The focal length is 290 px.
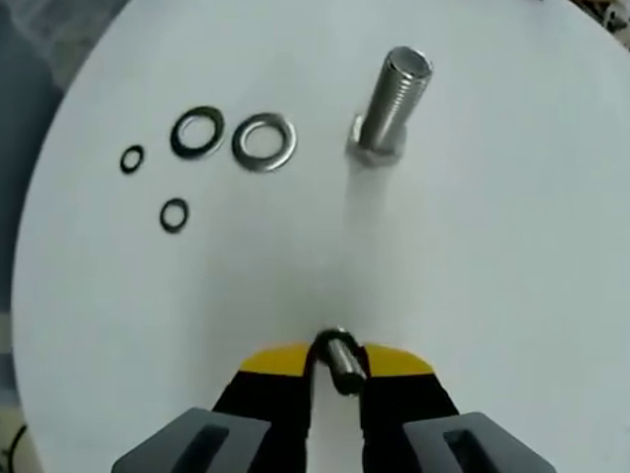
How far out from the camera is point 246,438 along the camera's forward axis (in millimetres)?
55

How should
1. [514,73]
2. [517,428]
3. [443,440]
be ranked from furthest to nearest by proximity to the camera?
[514,73] > [517,428] > [443,440]

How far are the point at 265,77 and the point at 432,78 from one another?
110 mm

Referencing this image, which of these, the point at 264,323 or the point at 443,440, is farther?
the point at 264,323

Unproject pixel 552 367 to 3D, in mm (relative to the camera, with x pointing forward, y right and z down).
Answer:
(130, 156, 91)

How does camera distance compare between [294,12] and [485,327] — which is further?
[294,12]

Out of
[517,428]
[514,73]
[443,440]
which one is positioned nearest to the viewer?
[443,440]

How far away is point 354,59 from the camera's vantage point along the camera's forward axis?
162mm

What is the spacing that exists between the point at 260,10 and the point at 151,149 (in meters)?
0.136

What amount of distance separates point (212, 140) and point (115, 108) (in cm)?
9.0

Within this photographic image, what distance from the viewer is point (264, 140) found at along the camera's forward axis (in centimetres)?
14.9

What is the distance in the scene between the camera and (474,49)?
0.171 metres

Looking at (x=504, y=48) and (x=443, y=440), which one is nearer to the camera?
(x=443, y=440)

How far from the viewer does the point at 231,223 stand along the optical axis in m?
0.141

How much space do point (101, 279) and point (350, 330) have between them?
14.1 centimetres

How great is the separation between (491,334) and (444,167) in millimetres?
99

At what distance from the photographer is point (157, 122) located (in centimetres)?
15.1

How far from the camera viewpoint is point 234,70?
15.8 centimetres

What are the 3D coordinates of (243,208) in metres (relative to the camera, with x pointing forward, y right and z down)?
(0.143, -0.036, -0.014)

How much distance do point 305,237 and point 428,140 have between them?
0.297 ft

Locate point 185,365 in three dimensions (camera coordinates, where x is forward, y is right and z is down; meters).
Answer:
(0.127, -0.066, 0.066)

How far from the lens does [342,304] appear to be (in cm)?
13.5

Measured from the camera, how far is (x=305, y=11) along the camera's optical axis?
0.171 metres
